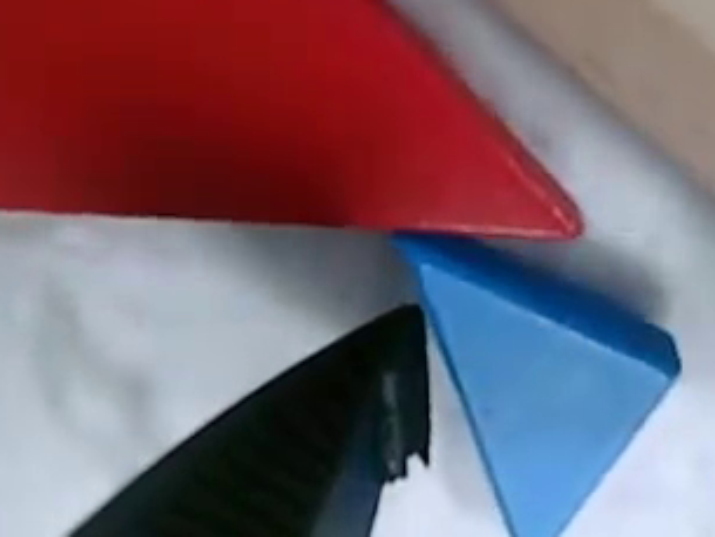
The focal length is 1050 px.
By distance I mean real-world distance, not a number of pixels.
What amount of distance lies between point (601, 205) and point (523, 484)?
33mm

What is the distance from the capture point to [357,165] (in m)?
0.107

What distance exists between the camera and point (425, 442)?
12.4 cm

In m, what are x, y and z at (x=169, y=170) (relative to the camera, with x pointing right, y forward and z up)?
(-0.019, 0.109, 0.010)

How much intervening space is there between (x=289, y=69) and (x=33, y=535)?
0.242 feet

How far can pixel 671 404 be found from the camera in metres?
0.124

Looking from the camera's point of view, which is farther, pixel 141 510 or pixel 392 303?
pixel 392 303

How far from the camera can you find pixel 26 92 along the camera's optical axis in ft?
0.350

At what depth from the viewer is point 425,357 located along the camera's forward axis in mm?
123

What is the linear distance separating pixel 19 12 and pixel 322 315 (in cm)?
4.5

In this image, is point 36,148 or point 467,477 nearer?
point 36,148

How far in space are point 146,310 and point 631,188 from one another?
5.6 centimetres

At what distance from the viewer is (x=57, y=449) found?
0.444 ft

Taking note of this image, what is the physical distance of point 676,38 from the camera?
10.1 cm

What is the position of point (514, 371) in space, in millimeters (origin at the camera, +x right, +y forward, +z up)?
(17, 114, -11)

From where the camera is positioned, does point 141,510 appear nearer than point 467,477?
Yes

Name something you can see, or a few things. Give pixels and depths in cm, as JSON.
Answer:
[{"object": "small blue triangle", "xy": [542, 371], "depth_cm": 11.4}]

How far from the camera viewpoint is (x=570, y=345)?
112mm
